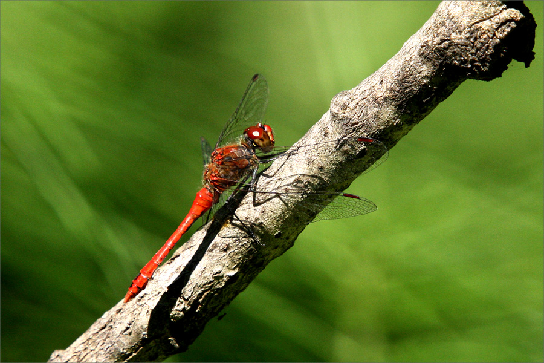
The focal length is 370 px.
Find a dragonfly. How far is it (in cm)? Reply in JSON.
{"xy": [254, 157], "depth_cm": 5.7}
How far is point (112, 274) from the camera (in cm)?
5.6
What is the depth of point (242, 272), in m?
0.041
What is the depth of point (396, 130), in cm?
3.6
